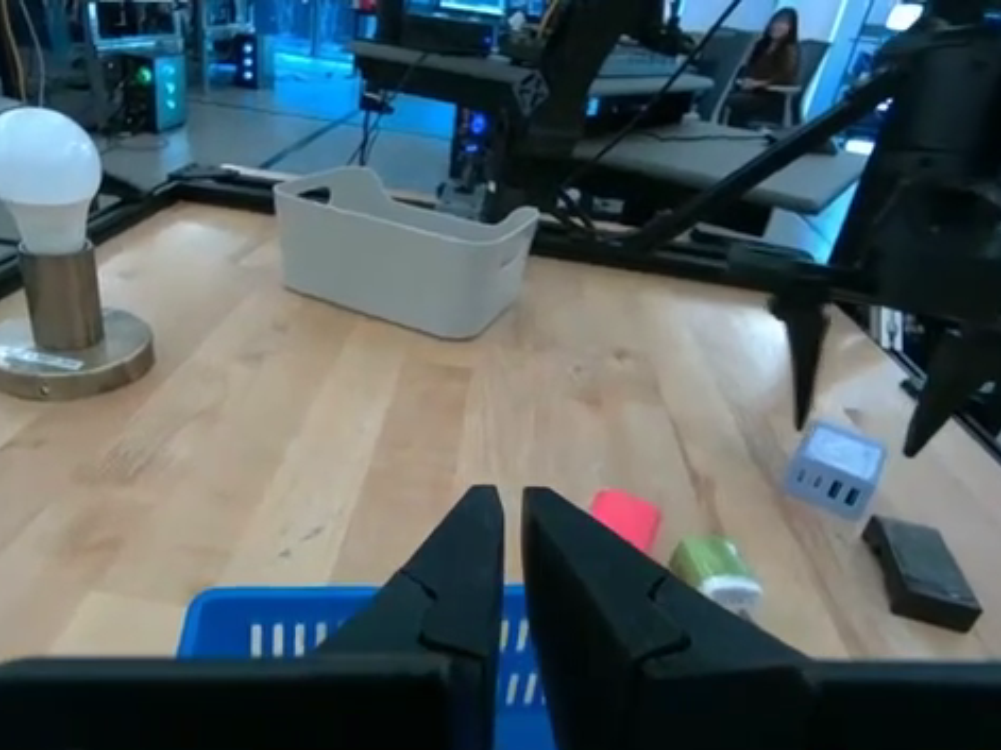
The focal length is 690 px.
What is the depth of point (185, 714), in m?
0.036
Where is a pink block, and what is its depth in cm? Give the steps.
Location: (621, 510)
Edges: (598, 495), (655, 533)
Size in the image = sqrt((655 - 598)**2 + (533 - 495)**2) = 69 px
Actual size ~ 3.1 cm
Depth = focal length * actual size / size in the image = 690 * 3.1 / 69 = 31.0 cm
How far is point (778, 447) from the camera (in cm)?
46.2
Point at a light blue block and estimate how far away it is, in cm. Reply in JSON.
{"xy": [838, 457], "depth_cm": 40.3}
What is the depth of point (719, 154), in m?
1.071
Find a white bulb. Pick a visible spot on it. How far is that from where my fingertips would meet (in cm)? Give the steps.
Where the fingertips would meet: at (509, 509), depth ~ 11.0 cm
White bulb: at (37, 149), depth ~ 36.2 cm
Forward = object depth - fingertip depth = 36.2 - 11.0 = 25.2 cm
Right of the fingertips ~ -22.7 cm
Down from the fingertips ~ -14.6 cm
Straight-line distance = sqrt(forward**2 + right**2 + down**2) = sqrt(25.2**2 + (-22.7)**2 + (-14.6)**2) = 36.9 cm
